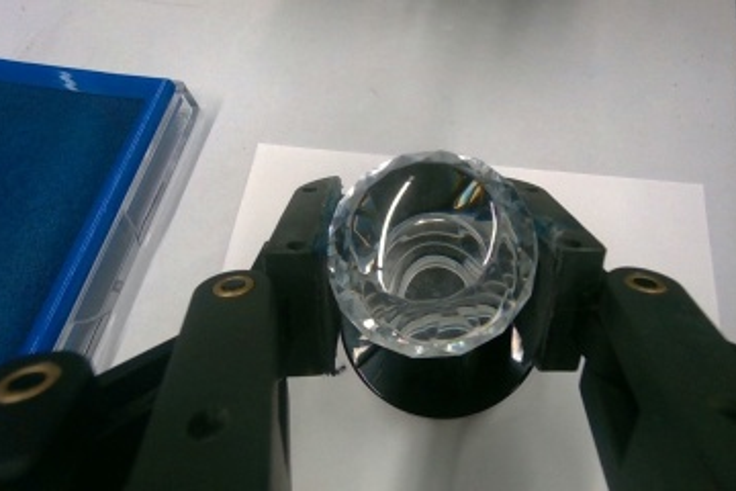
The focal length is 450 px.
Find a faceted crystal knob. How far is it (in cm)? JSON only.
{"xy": [432, 232], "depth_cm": 10.0}
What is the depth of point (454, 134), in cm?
15.3
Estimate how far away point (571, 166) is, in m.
0.145
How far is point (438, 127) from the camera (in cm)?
15.4
